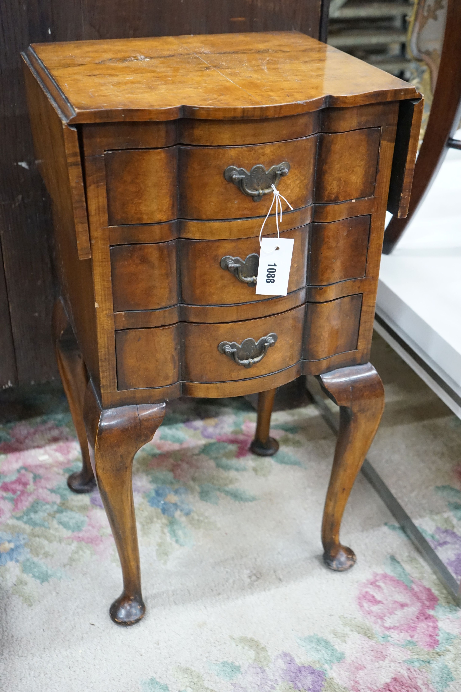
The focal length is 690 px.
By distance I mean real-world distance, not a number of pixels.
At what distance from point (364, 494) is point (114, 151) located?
0.95 m

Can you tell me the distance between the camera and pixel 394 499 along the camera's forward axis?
1423 mm

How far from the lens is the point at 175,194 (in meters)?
0.87

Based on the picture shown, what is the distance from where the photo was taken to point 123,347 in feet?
3.10

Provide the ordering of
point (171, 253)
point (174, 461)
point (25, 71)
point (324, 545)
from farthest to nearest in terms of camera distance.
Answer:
point (174, 461)
point (324, 545)
point (25, 71)
point (171, 253)

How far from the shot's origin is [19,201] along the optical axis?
1.31 meters

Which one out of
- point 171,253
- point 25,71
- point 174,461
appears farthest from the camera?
point 174,461

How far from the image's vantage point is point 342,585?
1278 mm

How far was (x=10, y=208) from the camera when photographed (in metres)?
1.31

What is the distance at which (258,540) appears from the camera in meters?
1.37

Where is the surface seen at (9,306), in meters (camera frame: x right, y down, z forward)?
(-0.45, -0.08, 1.41)

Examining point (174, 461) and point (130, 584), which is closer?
point (130, 584)

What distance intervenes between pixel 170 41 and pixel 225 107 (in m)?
0.40

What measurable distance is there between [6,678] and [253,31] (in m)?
1.21

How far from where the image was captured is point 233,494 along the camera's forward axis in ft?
4.83

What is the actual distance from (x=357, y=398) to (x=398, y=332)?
0.30 metres

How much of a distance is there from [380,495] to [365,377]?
462mm

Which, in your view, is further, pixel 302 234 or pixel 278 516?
pixel 278 516

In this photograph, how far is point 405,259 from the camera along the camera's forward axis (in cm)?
146

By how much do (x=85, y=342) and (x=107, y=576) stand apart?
1.63ft

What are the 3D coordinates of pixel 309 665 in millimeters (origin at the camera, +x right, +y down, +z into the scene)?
(130, 529, 1134)

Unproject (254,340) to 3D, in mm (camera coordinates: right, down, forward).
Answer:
(34, -8, 989)
